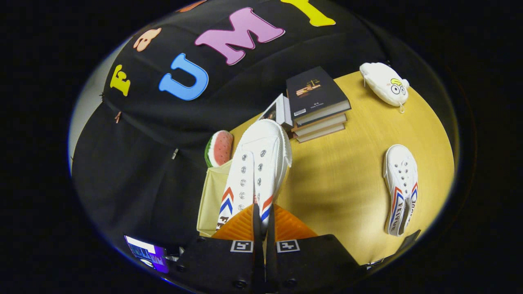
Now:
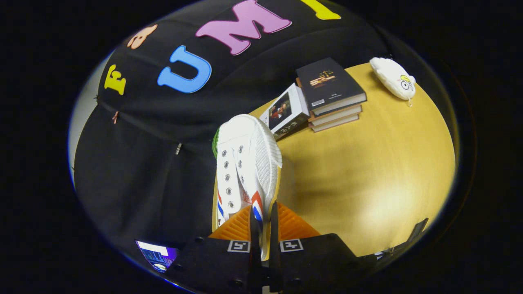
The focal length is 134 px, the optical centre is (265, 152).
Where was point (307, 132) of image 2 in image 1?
[293, 142]
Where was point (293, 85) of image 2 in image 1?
[281, 95]
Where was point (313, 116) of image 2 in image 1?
[296, 126]
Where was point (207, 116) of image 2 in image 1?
[203, 124]
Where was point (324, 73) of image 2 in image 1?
[311, 82]
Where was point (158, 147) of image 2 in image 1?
[155, 151]
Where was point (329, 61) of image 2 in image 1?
[318, 70]
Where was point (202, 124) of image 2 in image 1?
[198, 132]
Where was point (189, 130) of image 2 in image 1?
[185, 136]
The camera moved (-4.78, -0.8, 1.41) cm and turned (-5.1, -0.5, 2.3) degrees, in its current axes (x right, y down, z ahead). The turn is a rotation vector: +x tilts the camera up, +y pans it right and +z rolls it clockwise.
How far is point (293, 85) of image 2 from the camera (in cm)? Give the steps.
Same point in image 1: (281, 95)
Lens distortion: too large to triangulate
Depth by eye ≈ 42.8 cm
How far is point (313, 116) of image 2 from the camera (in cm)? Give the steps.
Same point in image 1: (296, 126)
Lens distortion: too large to triangulate
Depth by eye ≈ 36.0 cm
